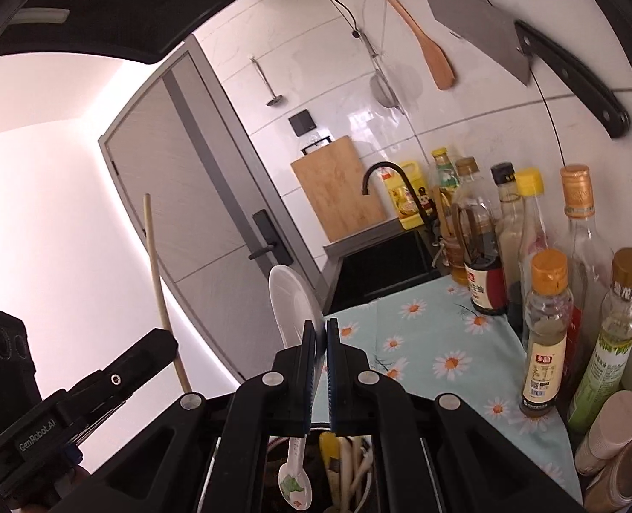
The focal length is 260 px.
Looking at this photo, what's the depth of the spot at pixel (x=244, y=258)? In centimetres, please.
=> 126.0cm.
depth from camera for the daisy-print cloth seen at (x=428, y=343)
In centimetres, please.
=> 40.3cm.
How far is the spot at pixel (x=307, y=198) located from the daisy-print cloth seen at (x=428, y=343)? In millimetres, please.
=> 774mm.
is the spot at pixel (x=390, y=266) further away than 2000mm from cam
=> No.
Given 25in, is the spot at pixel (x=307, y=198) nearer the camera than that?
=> No.
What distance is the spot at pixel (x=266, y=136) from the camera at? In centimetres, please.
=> 99.1cm.
